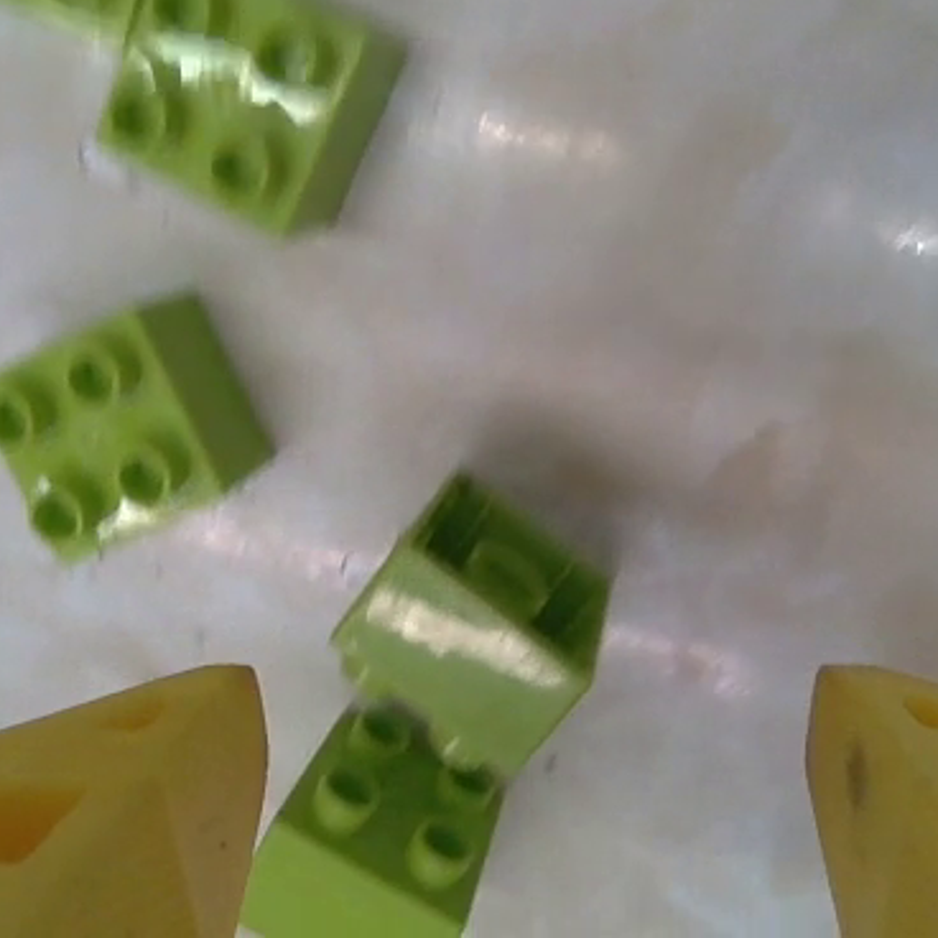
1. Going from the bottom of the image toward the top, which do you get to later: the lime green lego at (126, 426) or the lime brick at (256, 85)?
the lime brick
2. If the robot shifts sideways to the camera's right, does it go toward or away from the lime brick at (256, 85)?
away from
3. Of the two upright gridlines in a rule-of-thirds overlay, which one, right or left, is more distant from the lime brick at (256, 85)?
right
